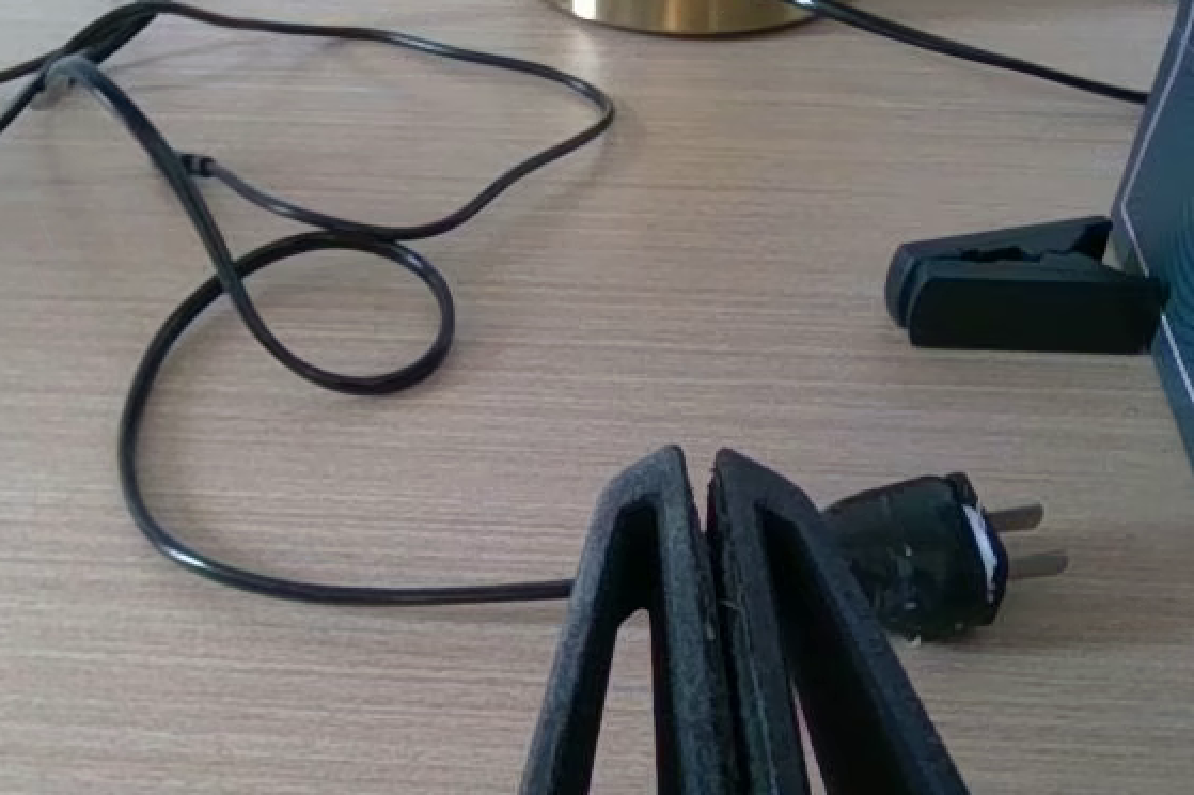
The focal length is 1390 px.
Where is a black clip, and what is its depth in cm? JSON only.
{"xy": [1011, 289], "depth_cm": 33.6}
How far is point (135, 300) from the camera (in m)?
0.36
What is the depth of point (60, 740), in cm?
25.8
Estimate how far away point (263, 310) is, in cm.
35.4
